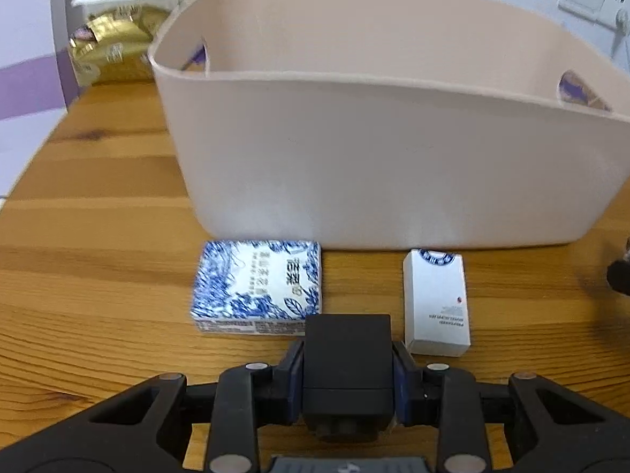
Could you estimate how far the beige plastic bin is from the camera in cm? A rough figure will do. 15
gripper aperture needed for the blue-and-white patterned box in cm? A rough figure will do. 6
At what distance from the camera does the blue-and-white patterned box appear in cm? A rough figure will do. 19
